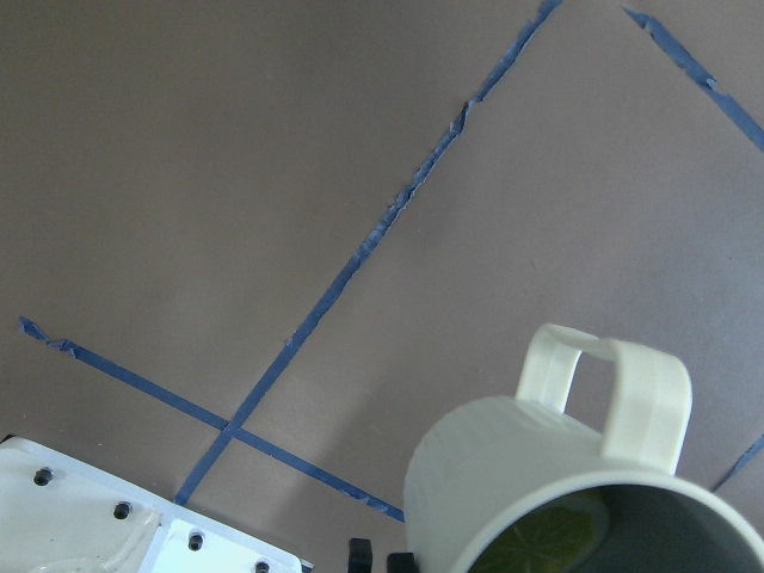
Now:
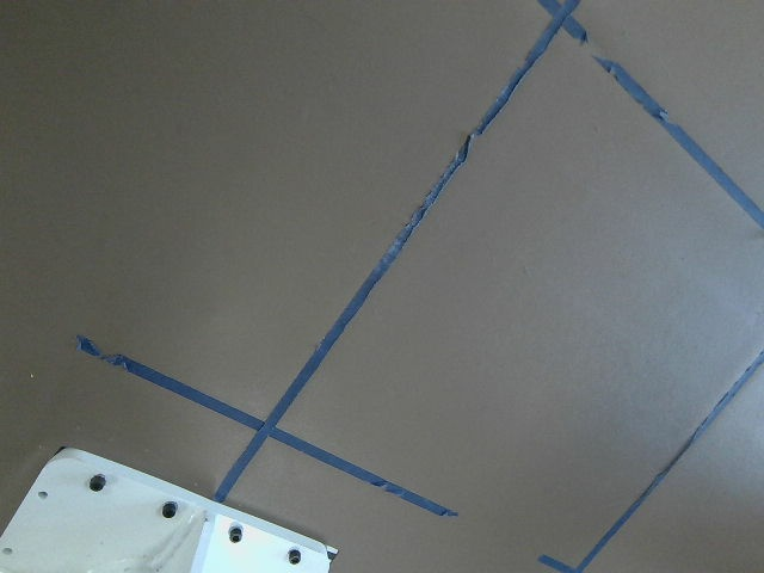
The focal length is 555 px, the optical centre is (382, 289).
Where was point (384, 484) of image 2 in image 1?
[366, 497]
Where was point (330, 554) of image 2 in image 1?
[304, 568]
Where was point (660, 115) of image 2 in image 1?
[707, 82]
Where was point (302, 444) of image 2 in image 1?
[271, 448]
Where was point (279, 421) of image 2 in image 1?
[245, 422]
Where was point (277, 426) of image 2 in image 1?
[243, 427]
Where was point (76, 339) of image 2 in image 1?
[19, 321]
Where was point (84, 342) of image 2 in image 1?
[27, 324]
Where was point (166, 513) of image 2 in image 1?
[117, 514]
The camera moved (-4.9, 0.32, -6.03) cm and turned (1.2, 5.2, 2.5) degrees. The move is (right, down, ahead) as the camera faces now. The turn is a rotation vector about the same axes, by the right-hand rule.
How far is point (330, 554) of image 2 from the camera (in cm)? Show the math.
Same point in image 1: (304, 568)
Lens distortion: small
With the camera's turn undone = (304, 568) rotated by (-1.2, -5.2, -2.5) degrees = (264, 592)
Parallax in x = 264 - 330 = -66 px
Pixels from centre = 264 - 382 = -118 px
Depth = (focal length * move right - pixels from centre * move ahead) / parallax = (555 * (-4.9) - (-118) * (-6.03)) / (-66) = (-2719.5 - 711.54) / (-66) = -3431.04 / (-66) = 52.0 cm
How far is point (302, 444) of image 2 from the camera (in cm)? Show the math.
Same point in image 1: (271, 448)
Lens distortion: small
With the camera's turn undone = (271, 448) rotated by (-1.2, -5.2, -2.5) degrees = (224, 470)
Parallax in x = 224 - 302 = -78 px
Pixels from centre = 224 - 382 = -158 px
Depth = (focal length * move right - pixels from centre * move ahead) / parallax = (555 * (-4.9) - (-158) * (-6.03)) / (-78) = (-2719.5 - 952.74) / (-78) = -3672.24 / (-78) = 47.1 cm
